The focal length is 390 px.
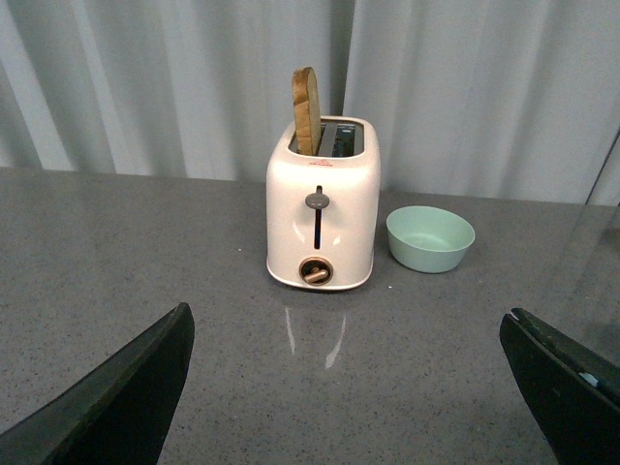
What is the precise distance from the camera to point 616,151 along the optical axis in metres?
0.659

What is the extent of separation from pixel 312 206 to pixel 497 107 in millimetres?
449

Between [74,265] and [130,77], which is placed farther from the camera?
[130,77]

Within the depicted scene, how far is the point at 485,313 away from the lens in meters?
0.454

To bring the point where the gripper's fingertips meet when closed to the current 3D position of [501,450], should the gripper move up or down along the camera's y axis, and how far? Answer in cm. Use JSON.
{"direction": "down", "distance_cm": 15.2}

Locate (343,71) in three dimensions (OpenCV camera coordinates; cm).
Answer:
(5.5, -27.3, 63.0)

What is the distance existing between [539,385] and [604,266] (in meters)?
0.583

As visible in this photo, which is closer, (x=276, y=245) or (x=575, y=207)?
(x=276, y=245)

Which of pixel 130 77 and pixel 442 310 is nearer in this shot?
pixel 442 310

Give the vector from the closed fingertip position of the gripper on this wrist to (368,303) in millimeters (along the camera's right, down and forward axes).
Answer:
(62, 58, 363)

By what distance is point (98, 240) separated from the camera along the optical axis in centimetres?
57.4

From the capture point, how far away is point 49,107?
709 millimetres

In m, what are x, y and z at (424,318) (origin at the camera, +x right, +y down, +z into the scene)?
(0.133, 0.093, 0.445)

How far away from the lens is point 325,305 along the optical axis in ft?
1.507

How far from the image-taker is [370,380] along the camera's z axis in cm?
37.0

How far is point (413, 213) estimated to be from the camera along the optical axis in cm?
58.9

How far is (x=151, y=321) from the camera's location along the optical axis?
432mm

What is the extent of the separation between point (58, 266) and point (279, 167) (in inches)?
13.63

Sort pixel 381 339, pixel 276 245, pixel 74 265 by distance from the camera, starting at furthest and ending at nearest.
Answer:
1. pixel 74 265
2. pixel 276 245
3. pixel 381 339

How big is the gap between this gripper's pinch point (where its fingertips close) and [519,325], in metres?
0.043

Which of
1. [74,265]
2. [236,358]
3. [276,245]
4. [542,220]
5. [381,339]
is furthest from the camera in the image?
[542,220]

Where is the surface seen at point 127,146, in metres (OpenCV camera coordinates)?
(-0.348, -0.174, 0.735)

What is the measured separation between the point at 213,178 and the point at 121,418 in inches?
28.95

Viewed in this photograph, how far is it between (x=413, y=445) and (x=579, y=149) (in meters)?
0.613

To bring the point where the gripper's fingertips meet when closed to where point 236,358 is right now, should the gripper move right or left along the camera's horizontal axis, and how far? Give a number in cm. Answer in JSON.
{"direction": "left", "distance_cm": 8.2}

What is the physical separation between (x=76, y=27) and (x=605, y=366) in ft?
2.603

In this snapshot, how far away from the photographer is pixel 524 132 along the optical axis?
66.1cm
